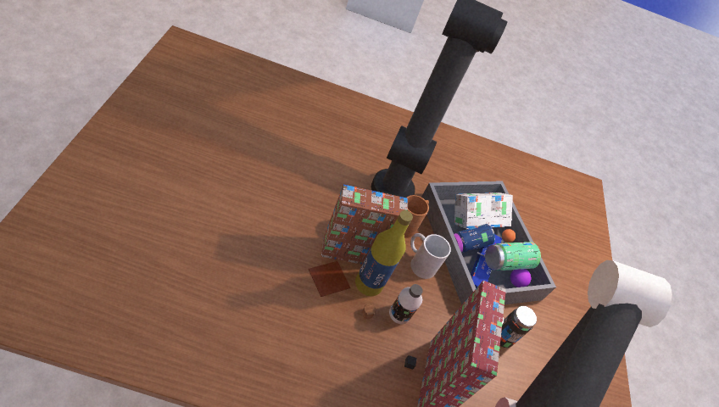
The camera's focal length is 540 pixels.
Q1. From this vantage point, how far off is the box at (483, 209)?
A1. That's 5.1 feet.

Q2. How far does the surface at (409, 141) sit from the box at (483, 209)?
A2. Just about 1.0 feet.

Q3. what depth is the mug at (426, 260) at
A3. Approximately 4.6 feet.

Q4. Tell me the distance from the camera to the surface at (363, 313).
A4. The camera is 4.4 feet from the surface at (363, 313).

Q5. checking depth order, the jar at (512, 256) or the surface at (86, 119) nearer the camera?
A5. The jar at (512, 256) is closer to the camera.

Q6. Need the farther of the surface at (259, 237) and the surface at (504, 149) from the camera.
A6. The surface at (504, 149) is more distant.

